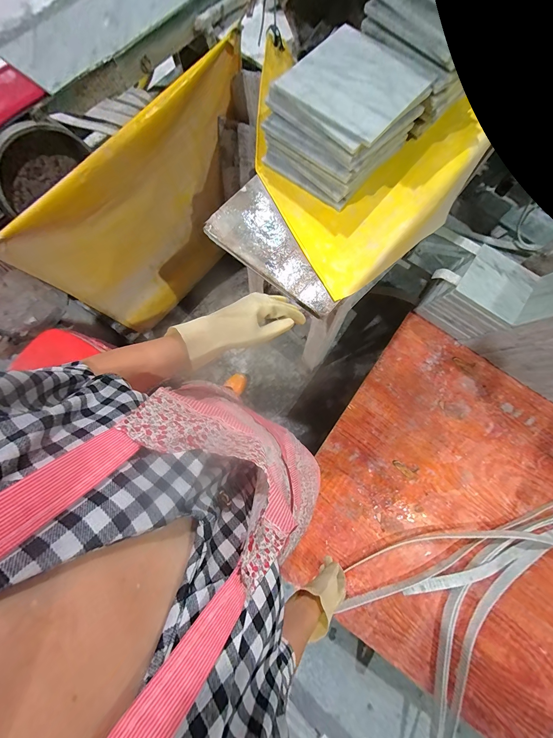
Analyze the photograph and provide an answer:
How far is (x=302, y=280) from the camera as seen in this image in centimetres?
53.3

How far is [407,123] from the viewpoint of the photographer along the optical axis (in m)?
0.529

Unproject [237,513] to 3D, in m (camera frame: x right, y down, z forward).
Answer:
(-0.032, 0.119, 0.235)

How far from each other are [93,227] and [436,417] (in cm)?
125.5

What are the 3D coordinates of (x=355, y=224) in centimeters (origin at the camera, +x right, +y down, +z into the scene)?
(16.0, -29.0, 57.3)

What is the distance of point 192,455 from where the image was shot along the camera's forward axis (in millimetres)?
191

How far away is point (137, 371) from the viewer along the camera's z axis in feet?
1.164

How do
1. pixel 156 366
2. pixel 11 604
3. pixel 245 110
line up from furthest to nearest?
pixel 245 110, pixel 156 366, pixel 11 604

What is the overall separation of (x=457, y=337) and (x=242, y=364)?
86.6cm

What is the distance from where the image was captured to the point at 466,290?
879mm

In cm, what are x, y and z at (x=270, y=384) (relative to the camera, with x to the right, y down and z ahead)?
(-2.5, 6.8, 127.3)

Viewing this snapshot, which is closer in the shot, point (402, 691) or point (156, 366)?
point (156, 366)

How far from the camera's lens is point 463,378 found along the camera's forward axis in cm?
104.8

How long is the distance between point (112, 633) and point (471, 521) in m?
1.133

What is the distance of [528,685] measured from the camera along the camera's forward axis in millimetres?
824

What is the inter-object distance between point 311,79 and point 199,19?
0.594 m

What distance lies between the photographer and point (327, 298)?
0.520m

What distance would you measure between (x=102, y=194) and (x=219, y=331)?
27.70 inches

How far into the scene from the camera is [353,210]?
22.74 inches

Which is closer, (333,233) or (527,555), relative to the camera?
(333,233)

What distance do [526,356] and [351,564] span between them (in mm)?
873

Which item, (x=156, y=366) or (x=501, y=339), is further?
(x=501, y=339)

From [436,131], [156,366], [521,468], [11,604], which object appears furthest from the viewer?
[521,468]
